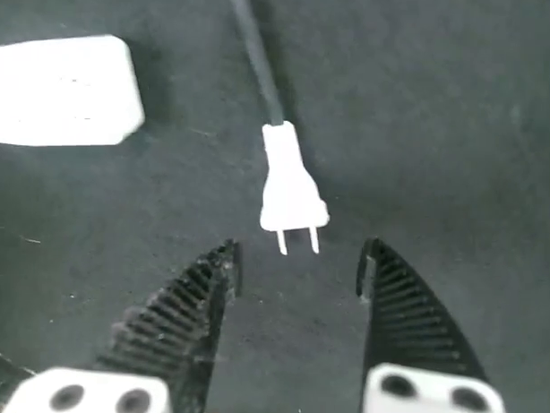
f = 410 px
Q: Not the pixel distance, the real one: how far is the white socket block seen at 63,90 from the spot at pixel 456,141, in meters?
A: roughly 0.130 meters
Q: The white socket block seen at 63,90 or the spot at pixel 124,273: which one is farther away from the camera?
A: It's the spot at pixel 124,273.
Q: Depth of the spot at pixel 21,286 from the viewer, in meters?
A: Its depth is about 0.192 meters.
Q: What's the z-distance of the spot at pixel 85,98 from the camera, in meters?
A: It's roughly 0.126 meters from the lens.
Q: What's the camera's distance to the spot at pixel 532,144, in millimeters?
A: Its depth is about 141 millimeters.
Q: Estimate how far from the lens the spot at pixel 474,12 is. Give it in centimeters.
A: I'd estimate 12.0 centimeters.
